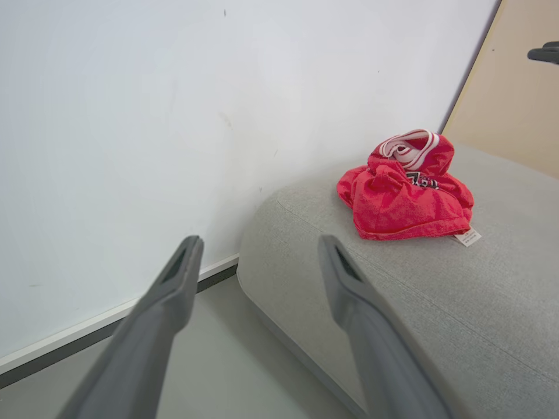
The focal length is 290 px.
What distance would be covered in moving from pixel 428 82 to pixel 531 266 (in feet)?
3.059

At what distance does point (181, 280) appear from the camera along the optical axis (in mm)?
83

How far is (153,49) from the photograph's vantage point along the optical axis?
38.7cm

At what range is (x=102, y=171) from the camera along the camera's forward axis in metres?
0.407

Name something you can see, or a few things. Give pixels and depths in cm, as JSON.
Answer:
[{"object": "seat", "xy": [462, 303], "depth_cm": 36.9}, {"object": "clothing", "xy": [407, 198], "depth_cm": 41.8}]

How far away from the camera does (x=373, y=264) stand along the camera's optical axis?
423 millimetres

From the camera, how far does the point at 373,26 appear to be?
71.8cm

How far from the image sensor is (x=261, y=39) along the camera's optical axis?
0.509 meters

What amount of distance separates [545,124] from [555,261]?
0.944 m

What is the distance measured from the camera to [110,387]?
0.175 feet

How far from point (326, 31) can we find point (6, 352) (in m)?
0.853

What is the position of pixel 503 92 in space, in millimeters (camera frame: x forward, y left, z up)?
(1177, -875, 460)

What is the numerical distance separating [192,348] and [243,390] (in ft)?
0.446

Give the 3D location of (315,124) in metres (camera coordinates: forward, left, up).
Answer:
(0.742, -0.090, 0.214)

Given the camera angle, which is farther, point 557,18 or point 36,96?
point 557,18

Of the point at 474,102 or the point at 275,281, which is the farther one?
the point at 474,102

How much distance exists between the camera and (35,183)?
1.139 ft

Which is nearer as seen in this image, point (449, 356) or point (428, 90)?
point (449, 356)
